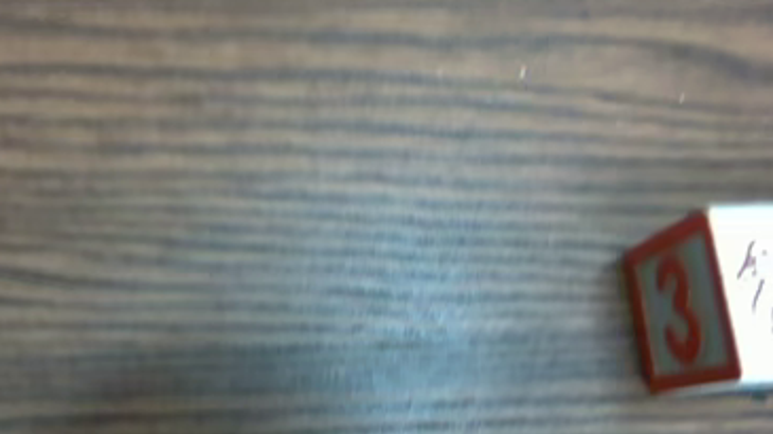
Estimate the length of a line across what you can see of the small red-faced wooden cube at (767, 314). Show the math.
Physical size: about 3.0 cm
Opposite edges: (762, 204), (771, 383)
Apparent size = sqrt((771 - 762)^2 + (383 - 204)^2) = 179 px
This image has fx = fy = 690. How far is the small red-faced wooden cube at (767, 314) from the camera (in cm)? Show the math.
Depth = focal length * physical size / apparent size = 690 * 3.0 / 179 = 11.6 cm
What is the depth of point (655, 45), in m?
0.159
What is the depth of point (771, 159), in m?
0.154
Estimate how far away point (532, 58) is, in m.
0.154
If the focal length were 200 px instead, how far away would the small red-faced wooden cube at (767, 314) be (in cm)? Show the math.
Depth = focal length * physical size / apparent size = 200 * 3.0 / 179 = 3.4 cm
